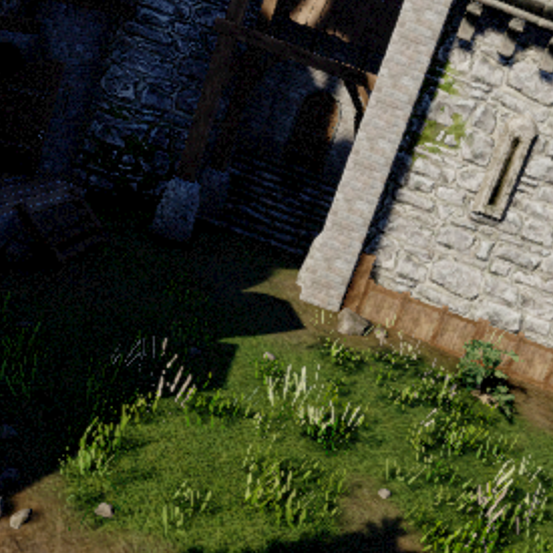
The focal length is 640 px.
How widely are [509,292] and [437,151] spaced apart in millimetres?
3884

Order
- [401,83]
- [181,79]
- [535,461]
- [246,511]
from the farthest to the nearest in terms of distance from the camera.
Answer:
1. [181,79]
2. [401,83]
3. [535,461]
4. [246,511]

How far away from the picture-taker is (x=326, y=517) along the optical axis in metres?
8.91

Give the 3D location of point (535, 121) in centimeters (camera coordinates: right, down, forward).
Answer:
(596, -357, 1371)

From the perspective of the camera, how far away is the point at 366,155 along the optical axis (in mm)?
14341

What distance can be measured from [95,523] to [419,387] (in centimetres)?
652

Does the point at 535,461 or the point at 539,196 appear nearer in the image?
the point at 535,461

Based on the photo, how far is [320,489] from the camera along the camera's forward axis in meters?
9.40

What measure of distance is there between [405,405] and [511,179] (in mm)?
5814

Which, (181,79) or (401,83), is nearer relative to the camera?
(401,83)

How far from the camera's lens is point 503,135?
45.7ft

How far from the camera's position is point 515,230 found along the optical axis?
1453 cm

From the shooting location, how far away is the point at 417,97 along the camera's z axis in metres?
13.7

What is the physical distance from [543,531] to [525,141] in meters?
8.19

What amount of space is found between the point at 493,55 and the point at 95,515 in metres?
11.5

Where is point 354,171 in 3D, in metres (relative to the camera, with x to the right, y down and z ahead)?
(1.82, -2.42, 14.51)

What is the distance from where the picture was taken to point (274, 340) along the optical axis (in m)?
13.3

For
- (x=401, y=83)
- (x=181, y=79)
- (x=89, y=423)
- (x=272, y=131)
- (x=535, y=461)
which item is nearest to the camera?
(x=89, y=423)

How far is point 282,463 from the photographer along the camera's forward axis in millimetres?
9728

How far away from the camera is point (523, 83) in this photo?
13.5 metres

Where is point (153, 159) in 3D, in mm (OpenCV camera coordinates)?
(-3251, -3352, 18925)

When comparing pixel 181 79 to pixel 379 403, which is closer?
pixel 379 403

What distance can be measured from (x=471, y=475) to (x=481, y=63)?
8760 mm
